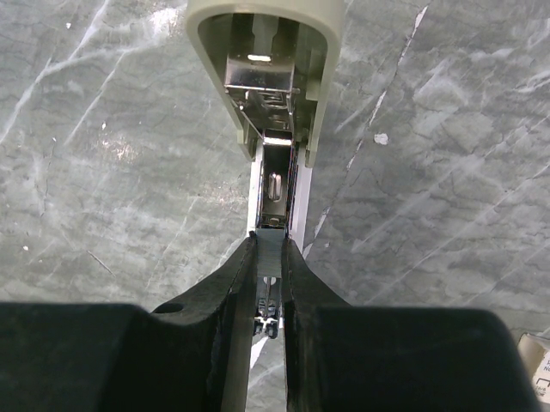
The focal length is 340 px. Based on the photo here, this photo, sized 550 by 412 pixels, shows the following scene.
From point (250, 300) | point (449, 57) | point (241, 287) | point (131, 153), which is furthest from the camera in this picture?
point (131, 153)

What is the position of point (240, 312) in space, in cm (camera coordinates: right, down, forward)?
(-1.1, 2.9, 8.9)

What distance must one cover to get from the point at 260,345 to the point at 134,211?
106 millimetres

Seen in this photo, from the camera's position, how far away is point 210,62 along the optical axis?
0.227 ft

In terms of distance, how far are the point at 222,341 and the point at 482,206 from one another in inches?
6.17

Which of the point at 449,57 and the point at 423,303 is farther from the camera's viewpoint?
the point at 423,303

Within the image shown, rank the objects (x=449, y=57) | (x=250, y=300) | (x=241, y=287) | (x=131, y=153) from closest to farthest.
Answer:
(x=241, y=287) < (x=250, y=300) < (x=449, y=57) < (x=131, y=153)

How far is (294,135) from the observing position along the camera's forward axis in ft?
0.40

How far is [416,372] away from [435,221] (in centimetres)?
15.9

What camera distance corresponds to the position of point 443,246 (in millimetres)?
177

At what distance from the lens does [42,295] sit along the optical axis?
20.3cm

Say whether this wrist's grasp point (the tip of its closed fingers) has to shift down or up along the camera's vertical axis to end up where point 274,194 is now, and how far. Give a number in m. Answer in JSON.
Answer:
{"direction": "up", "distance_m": 0.022}

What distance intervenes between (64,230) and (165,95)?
0.322ft

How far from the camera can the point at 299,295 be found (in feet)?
0.28

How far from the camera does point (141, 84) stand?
17.0 centimetres

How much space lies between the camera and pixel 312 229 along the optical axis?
0.18 metres

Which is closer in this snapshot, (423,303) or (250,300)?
(250,300)

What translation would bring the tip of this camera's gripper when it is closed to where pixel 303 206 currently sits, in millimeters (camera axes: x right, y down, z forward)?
(17, -17, 22)

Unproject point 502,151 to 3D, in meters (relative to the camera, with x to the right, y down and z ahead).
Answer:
(0.108, -0.026, 0.164)

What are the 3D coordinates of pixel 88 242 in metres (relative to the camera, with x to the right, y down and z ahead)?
(-0.110, 0.022, 0.192)

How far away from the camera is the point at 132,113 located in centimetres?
17.3

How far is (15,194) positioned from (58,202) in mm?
25

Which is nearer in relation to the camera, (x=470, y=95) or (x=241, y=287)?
(x=241, y=287)

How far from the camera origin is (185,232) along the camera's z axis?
18.6 centimetres

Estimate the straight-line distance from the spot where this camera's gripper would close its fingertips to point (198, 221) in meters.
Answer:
0.05

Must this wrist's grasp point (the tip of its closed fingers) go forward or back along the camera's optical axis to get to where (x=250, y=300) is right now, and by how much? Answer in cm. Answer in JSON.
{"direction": "back", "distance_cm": 3.7}

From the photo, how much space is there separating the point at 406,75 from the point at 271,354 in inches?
6.61
